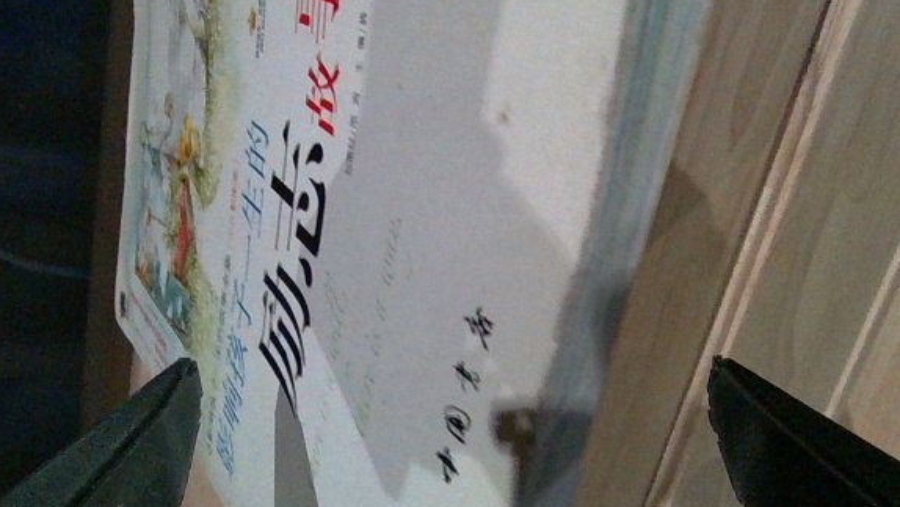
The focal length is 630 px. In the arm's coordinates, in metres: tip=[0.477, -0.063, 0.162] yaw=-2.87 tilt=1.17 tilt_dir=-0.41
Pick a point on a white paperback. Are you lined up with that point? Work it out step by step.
White paperback: pixel (416, 253)
Going straight down, the gripper lands at: (449, 383)
Gap right in the picture ~ 0.008 m (measured in the arm's xy plane; from this camera angle, the point appears left of the landing spot)
Gap up in the picture ~ 0.020 m
Picture right, in the arm's axes = (cos(yaw), sin(yaw)) = (cos(-2.87), sin(-2.87)) = (-0.963, -0.268)
Picture up, in the arm's axes = (-sin(yaw), cos(yaw)) = (0.268, -0.963)
Move = gap right * picture right + gap up * picture up = 0.008 * (-0.963, -0.268) + 0.020 * (0.268, -0.963) = (-0.002, -0.021) m
New position = tip + move = (0.477, -0.063) + (-0.002, -0.021) = (0.475, -0.084) m
Distance to move = sqrt((-0.002)**2 + (-0.021)**2) = 0.021 m
Lined up (within 0.02 m)? 0.021 >= 0.02, so no
